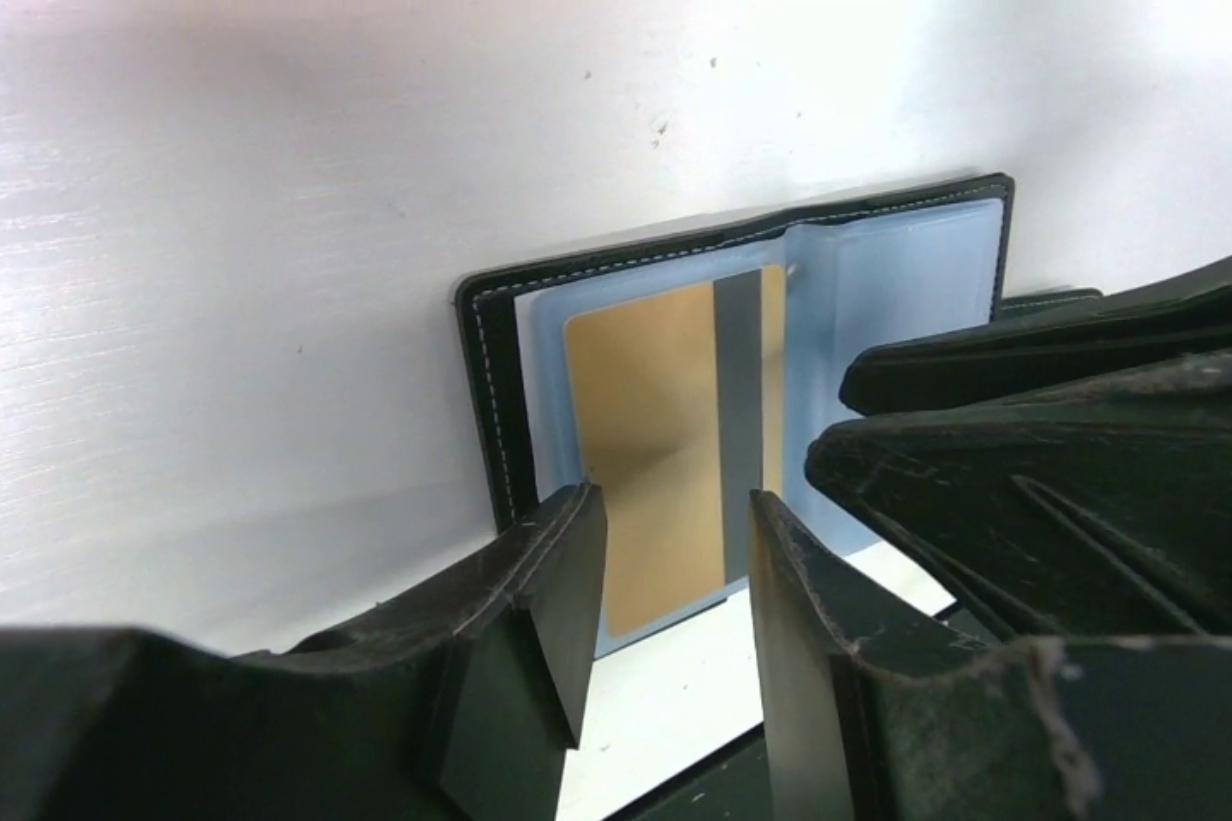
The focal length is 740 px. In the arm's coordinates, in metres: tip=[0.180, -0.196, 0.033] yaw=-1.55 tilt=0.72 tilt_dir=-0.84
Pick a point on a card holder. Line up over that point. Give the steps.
Card holder: pixel (663, 351)
Going straight down, the gripper lands at: (622, 458)
Error right in the image ≈ 0.010 m
Error up in the image ≈ 0.023 m
Image right, in the arm's axes = (cos(yaw), sin(yaw)) = (cos(-1.55), sin(-1.55)) = (0.021, -1.000)
Image up, in the arm's axes = (-sin(yaw), cos(yaw)) = (1.000, 0.021)
Move = error right × image right + error up × image up = 0.010 × (0.021, -1.000) + 0.023 × (1.000, 0.021) = (0.023, -0.010) m
New position = tip + move = (0.180, -0.196) + (0.023, -0.010) = (0.203, -0.206) m
Length of the move = √(0.023² + (-0.010)²) = 0.025 m
Lined up before the move (within 0.02 m)? 0.025 ≥ 0.02, so no
